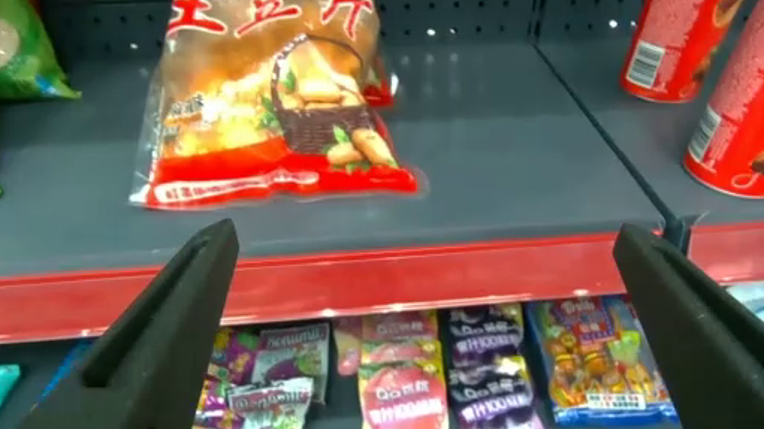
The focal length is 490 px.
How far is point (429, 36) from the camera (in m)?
0.500
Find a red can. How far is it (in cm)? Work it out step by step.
Position in the image: (689, 11)
Edge pixels: (639, 22), (714, 47)
Apparent size = sqrt((714 - 639)**2 + (47 - 22)**2) = 79 px
Actual size ~ 6.0 cm
Distance from the camera = focal length * actual size / apparent size = 490 * 6.0 / 79 = 37.2 cm
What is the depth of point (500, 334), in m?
0.714
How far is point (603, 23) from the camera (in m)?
0.498
